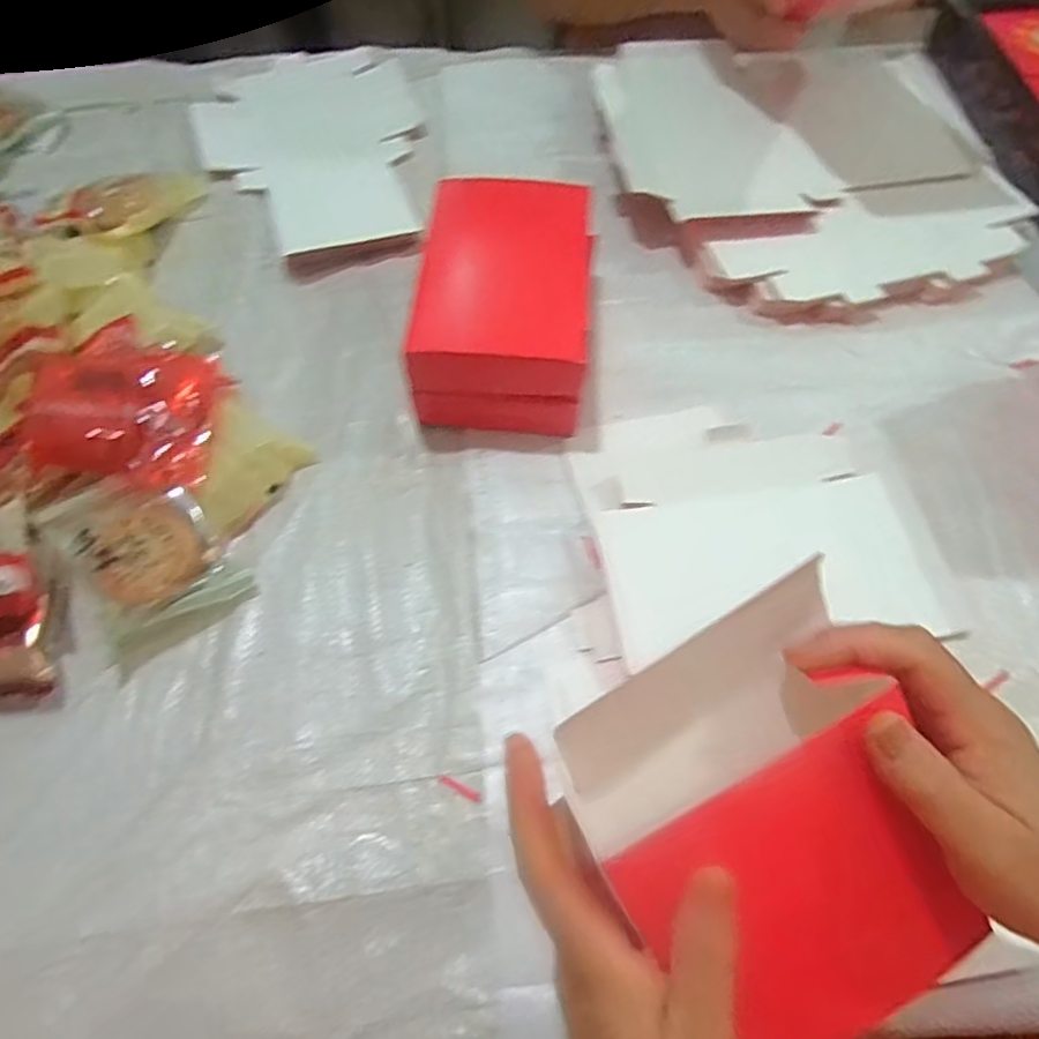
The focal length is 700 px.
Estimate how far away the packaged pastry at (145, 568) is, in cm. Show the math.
Edges: (103, 482), (190, 636)
Physical span: about 12.5 cm
Span in the image = sqrt((190 - 103)^2 + (636 - 482)^2) = 177 px
Depth = focal length * physical span / span in the image = 700 * 12.5 / 177 = 49.4 cm
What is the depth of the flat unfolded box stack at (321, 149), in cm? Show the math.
Edges: (191, 127), (422, 127)
Physical span: about 23.9 cm
Span in the image = 422 - 191 = 231 px
Depth = focal length * physical span / span in the image = 700 * 23.9 / 231 = 72.4 cm
